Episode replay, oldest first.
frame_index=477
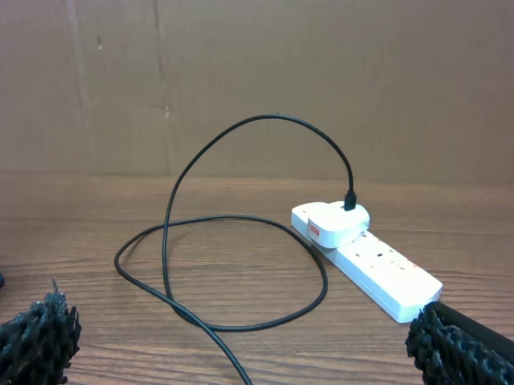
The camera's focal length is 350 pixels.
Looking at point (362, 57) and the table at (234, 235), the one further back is point (362, 57).
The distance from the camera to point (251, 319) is 33.0 centimetres.
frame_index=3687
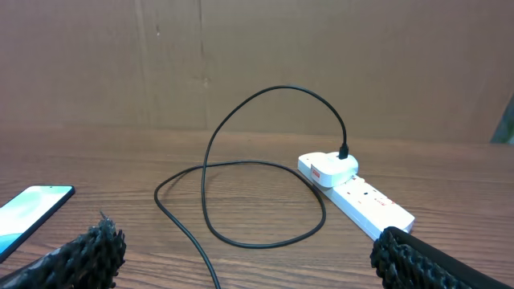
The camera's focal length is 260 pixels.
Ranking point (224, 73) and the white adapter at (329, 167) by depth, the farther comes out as point (224, 73).
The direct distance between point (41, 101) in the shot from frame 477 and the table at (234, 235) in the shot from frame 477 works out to 42.5 centimetres.
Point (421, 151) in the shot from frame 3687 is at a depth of 55.2 centimetres.
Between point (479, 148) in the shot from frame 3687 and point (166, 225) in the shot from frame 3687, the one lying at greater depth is point (479, 148) in the shot from frame 3687.
